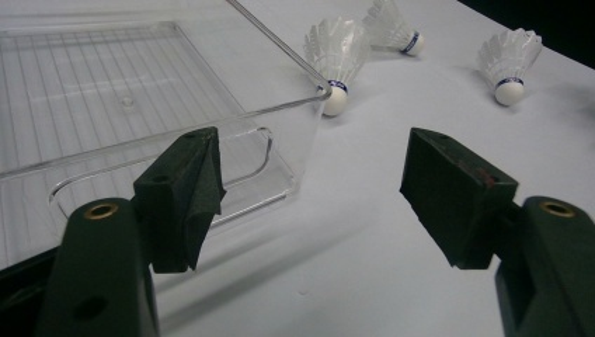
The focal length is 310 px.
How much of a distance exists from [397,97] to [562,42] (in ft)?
1.378

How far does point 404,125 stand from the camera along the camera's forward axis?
27.4cm

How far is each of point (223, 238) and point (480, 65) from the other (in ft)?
1.200

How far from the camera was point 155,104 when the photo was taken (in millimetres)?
233

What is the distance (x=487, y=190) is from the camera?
0.240 ft

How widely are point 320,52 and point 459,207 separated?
0.215 metres

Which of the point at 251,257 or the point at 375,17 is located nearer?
the point at 251,257

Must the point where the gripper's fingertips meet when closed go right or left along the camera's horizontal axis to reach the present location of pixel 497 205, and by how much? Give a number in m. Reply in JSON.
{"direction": "right", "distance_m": 0.045}

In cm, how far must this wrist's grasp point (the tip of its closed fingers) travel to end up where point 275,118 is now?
3.4

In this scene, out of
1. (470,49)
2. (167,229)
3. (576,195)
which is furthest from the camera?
(470,49)

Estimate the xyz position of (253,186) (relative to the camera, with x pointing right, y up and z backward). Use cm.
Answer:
(-2.9, -1.1, -19.6)

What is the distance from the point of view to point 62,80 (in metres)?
0.232

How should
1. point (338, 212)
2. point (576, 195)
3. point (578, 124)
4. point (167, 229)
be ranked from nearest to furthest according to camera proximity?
point (167, 229) → point (338, 212) → point (576, 195) → point (578, 124)

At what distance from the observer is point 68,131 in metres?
0.200

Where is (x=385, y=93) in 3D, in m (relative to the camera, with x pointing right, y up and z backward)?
(0.087, 0.076, -0.305)

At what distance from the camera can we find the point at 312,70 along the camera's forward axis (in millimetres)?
155

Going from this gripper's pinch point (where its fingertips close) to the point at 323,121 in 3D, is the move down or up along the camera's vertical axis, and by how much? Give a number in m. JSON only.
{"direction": "up", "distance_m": 0.035}

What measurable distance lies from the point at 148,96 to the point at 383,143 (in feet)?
0.630

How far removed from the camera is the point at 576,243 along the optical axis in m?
0.061

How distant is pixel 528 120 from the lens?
32.2 cm

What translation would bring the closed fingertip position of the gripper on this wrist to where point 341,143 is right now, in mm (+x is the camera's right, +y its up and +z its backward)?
(30, 15, -133)

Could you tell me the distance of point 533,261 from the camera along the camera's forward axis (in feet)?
0.201

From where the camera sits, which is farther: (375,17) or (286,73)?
(375,17)

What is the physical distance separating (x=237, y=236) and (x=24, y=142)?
5.82 inches

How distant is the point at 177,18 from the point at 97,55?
0.107 m

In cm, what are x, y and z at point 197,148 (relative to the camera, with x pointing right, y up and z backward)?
(-3.0, 0.6, -9.0)

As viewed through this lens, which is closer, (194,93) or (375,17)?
(194,93)
